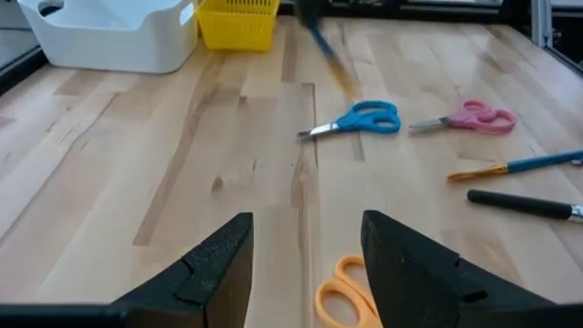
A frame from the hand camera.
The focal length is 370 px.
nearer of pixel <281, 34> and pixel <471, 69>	pixel <471, 69>
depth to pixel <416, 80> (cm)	49
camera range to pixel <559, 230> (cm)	28
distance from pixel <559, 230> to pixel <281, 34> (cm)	47
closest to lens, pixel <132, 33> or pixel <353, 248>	pixel <353, 248>
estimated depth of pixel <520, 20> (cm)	67
